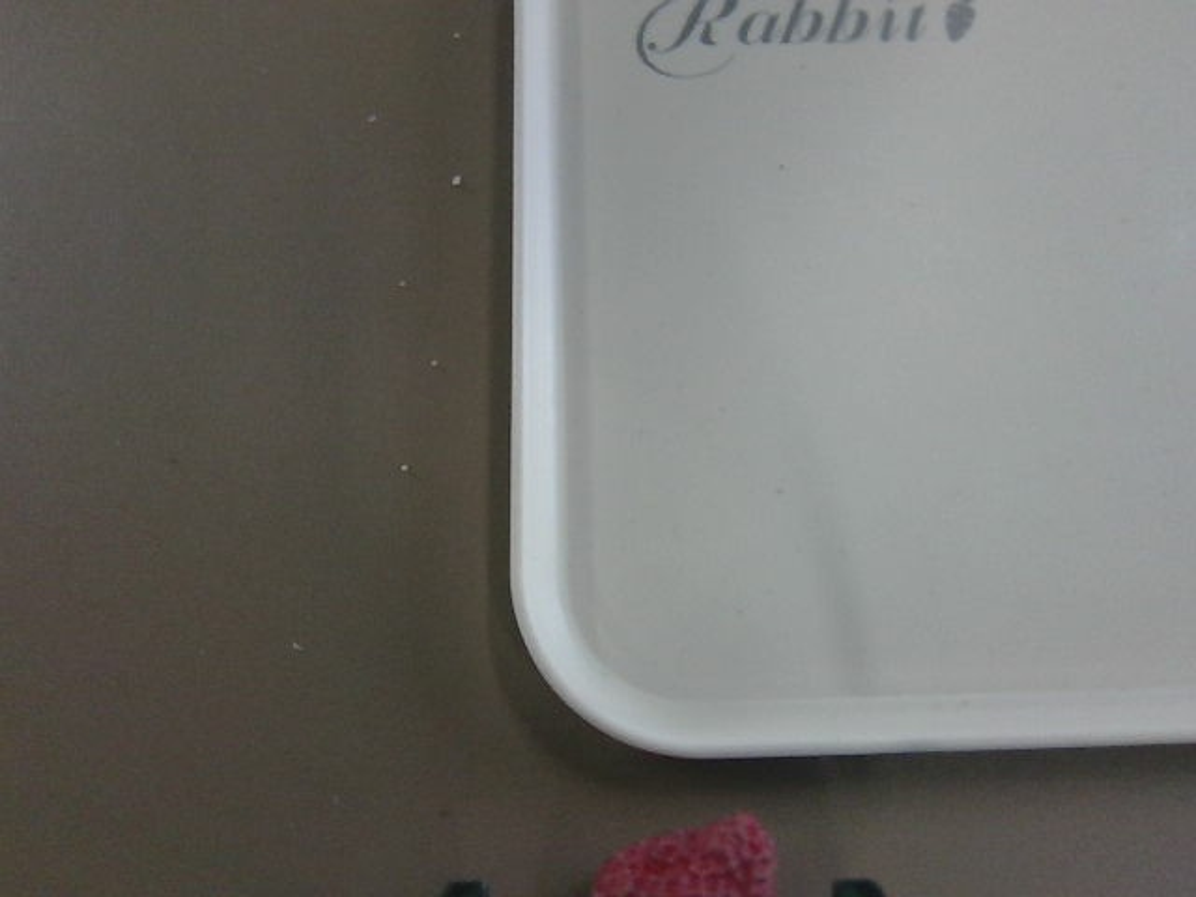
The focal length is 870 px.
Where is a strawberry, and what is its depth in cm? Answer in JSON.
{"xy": [724, 858], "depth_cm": 15.3}
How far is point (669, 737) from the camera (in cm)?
15.8
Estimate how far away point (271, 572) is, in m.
0.178
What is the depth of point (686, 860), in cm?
15.4
